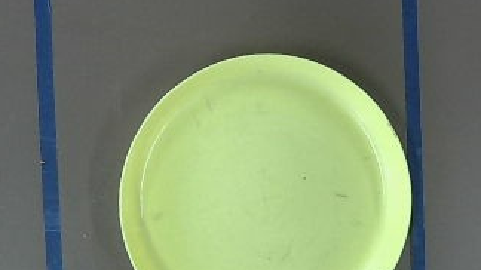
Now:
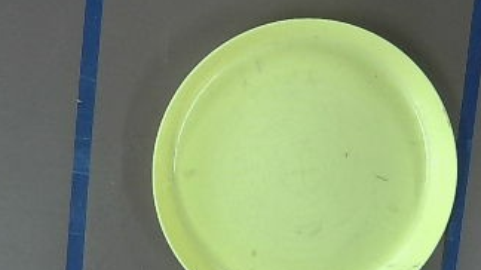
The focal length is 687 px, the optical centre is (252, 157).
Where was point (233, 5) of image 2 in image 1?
[177, 52]
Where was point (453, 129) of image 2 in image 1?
[401, 141]
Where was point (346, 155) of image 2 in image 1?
[304, 178]
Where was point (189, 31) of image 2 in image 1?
[138, 82]
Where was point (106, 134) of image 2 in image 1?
[72, 190]
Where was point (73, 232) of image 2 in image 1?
out of view
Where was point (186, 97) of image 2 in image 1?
[143, 144]
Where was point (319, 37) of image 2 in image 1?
[262, 71]
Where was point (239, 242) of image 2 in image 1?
out of view
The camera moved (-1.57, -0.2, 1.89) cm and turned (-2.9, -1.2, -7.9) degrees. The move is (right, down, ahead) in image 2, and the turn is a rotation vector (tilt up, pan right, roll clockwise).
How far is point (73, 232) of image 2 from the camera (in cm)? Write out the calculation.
Match in image 1: out of view, so can't triangulate
Depth ≈ 41.9 cm
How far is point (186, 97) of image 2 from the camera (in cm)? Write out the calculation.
Match in image 1: (143, 144)
Lens distortion: small
With the camera's turn undone = (143, 144) rotated by (2.9, 1.2, 7.9) degrees = (163, 95)
Disparity in x = 163 - 186 = -23 px
Pixels from centre = 163 - 252 = -89 px
Depth = (focal length * move right - pixels from centre * move ahead) / disparity = (687 * (-1.57) - (-89) * 1.89) / (-23) = (-1078.59 - (-168.21)) / (-23) = -910.38 / (-23) = 39.6 cm
